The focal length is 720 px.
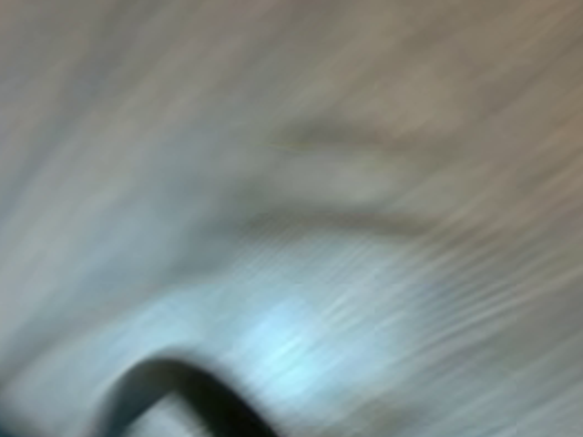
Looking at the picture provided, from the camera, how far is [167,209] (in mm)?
255

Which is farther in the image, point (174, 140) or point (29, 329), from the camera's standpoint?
point (29, 329)

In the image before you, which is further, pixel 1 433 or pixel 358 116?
pixel 1 433

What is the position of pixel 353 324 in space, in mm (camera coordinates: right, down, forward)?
(20, 33, 223)

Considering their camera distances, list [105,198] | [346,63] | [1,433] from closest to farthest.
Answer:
[346,63] < [105,198] < [1,433]

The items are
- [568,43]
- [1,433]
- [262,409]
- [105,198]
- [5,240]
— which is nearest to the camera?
[568,43]

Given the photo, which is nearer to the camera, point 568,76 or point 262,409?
point 568,76

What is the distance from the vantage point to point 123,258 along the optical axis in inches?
10.64

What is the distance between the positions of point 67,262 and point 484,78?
0.575ft

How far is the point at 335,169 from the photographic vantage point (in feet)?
0.71

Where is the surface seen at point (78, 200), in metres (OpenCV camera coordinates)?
(-0.078, -0.006, 0.277)

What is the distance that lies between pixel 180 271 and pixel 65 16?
3.86 inches

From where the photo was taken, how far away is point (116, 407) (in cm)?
28.5

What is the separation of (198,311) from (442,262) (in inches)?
3.67

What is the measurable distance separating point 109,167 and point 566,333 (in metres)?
0.17

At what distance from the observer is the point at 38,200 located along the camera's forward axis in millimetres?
288

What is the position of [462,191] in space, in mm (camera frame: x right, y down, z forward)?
(48, -7, 198)

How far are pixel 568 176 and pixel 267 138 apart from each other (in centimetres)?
9.3

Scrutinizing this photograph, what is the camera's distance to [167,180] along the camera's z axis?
0.25 metres

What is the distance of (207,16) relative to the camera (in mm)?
233

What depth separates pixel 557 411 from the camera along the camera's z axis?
0.633 feet

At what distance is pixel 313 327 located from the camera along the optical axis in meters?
0.23
